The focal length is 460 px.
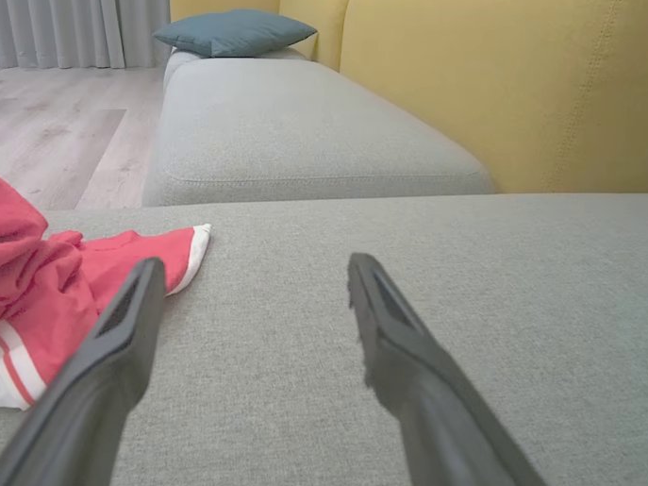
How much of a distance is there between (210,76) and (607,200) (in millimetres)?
951

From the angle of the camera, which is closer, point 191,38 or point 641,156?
point 641,156

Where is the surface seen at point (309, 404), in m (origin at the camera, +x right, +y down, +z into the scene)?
(-0.008, 0.089, 0.259)

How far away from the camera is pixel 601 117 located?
2.285 feet

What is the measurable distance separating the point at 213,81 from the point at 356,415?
102.6 centimetres

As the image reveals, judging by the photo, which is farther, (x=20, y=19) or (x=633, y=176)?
(x=20, y=19)

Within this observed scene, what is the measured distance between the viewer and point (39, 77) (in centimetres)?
283.1

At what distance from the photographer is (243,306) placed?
0.322 metres

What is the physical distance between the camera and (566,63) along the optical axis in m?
0.691

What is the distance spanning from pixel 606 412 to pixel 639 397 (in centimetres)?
2.8

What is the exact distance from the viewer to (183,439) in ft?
0.755

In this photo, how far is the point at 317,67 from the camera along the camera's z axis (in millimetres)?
1508

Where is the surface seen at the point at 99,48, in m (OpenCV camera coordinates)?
(-1.682, -1.473, 3.220)

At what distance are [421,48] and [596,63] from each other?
0.480 meters

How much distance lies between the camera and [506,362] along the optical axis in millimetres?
301

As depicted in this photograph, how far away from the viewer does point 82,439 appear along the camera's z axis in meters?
0.062

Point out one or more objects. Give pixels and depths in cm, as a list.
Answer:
- blue-grey pillow (231,32): 161.3 cm

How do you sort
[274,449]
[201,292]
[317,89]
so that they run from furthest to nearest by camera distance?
[317,89]
[201,292]
[274,449]
